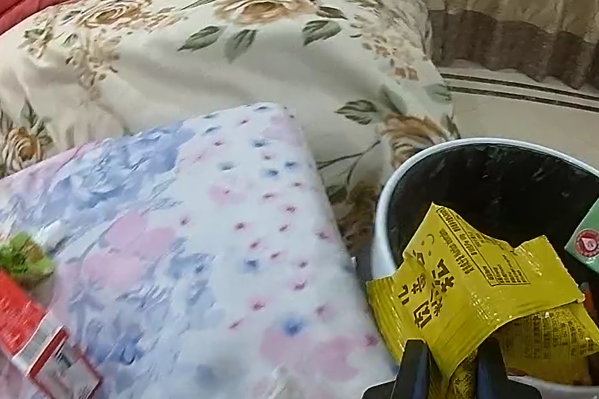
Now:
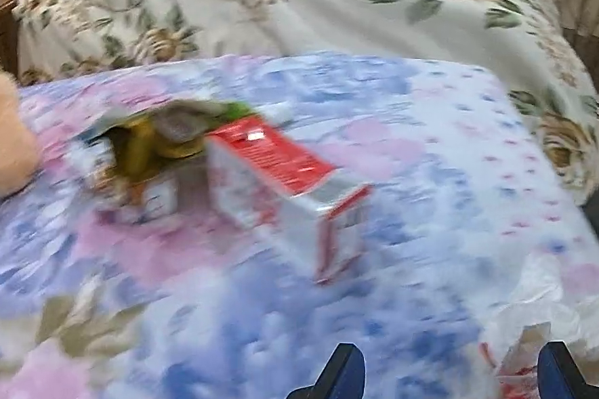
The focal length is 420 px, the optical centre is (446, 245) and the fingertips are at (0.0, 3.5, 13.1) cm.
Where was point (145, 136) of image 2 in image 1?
out of view
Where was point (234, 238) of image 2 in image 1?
[20, 382]
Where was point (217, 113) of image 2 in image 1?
out of view
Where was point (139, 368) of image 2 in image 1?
out of view
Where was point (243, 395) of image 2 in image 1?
out of view
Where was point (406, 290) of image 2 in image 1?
out of view
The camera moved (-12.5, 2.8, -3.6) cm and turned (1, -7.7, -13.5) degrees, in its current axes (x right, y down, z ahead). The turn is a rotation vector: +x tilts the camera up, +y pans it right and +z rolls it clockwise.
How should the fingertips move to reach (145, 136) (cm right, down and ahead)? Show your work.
Same point in image 1: out of view, so can't triangulate
Estimated depth ≈ 15.5 cm
Right of the camera ≈ -14.2 cm
Down from the camera ≈ -5.1 cm
From the fingertips = (right, down, depth) - fingertips = (-14.2, -5.1, 15.5) - (0.0, 3.5, 13.1) = (-14.2, -8.6, 2.4) cm
Between the fingers? no
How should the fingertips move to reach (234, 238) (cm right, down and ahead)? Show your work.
Same point in image 1: (20, 382)
Lens distortion: too large to triangulate
Estimated depth ≈ 20.0 cm
Right of the camera ≈ -11.1 cm
Down from the camera ≈ -0.4 cm
From the fingertips = (right, down, depth) - fingertips = (-11.1, -0.4, 20.0) - (0.0, 3.5, 13.1) = (-11.1, -3.9, 6.9) cm
Between the fingers? no
